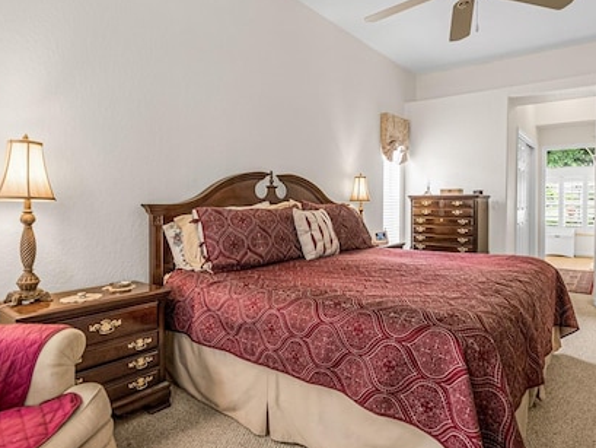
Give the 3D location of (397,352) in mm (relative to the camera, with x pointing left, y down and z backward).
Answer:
(-376, 474, -1451)

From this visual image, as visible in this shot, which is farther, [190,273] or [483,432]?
[190,273]

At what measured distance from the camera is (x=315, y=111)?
160 inches

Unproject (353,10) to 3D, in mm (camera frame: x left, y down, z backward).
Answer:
(-578, -2142, -3902)

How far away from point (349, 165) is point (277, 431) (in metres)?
3.14

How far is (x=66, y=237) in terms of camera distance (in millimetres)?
2485

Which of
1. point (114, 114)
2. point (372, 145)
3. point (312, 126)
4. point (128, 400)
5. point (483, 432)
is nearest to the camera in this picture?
point (483, 432)

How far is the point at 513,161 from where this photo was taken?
188 inches

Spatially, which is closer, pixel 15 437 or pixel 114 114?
pixel 15 437

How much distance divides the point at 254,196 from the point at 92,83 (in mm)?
1380

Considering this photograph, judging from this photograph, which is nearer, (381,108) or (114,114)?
(114,114)

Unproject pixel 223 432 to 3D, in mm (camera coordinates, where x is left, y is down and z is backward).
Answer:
(350, 1040, -2099)

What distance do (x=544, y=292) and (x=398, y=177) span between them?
3448 millimetres

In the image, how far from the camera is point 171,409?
92.8 inches

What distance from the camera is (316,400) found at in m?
1.81

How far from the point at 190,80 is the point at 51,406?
2249 mm

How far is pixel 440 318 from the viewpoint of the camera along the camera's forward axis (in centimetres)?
144

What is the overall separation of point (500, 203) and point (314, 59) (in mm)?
2877

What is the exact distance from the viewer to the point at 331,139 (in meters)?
4.29

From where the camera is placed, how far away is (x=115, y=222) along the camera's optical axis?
8.80ft

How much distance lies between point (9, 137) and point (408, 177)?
14.7ft

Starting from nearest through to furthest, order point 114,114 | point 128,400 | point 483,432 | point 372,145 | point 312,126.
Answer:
point 483,432 → point 128,400 → point 114,114 → point 312,126 → point 372,145

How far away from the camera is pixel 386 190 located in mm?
5275
